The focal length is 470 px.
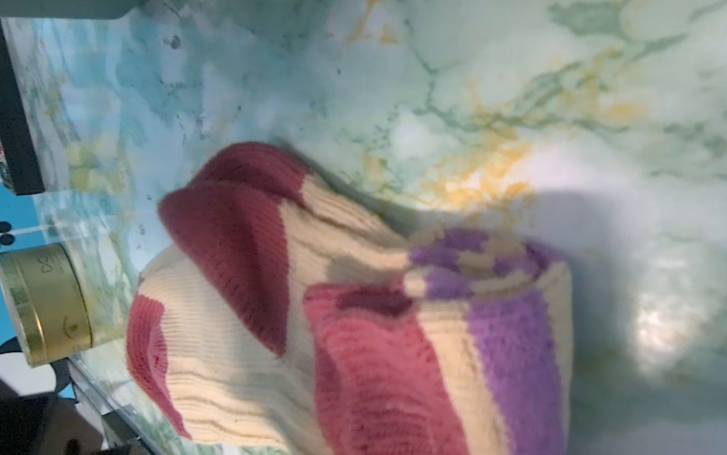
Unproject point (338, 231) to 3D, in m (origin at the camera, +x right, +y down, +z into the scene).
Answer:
(-0.005, 0.001, 0.124)

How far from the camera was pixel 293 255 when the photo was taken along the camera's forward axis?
0.139 meters

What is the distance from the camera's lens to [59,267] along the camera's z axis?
1.654 ft

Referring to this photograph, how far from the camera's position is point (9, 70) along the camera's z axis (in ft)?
1.618

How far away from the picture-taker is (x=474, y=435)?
2.87 inches

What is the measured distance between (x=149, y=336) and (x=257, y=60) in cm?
10.9

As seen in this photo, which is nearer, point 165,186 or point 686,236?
point 686,236

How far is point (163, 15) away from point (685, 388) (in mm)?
212

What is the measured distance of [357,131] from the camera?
12.1cm

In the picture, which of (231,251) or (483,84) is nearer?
(483,84)

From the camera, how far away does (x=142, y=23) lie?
22.7 centimetres

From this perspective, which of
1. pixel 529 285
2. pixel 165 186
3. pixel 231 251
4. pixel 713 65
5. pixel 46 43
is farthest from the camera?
pixel 46 43

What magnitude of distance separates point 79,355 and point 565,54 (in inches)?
25.52

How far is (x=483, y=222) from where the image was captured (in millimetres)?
92

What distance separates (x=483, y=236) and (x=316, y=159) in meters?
0.063

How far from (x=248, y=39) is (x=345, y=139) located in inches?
2.08

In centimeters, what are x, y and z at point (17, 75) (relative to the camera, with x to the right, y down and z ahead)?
(-27.0, -11.7, 49.0)

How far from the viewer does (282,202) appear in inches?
5.49

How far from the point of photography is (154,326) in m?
0.202

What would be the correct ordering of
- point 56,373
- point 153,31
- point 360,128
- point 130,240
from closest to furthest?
point 360,128
point 153,31
point 130,240
point 56,373

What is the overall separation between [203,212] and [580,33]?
4.52 inches

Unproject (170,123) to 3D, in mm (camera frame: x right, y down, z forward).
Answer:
(-75, -40, 227)

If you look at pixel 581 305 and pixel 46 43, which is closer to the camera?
pixel 581 305
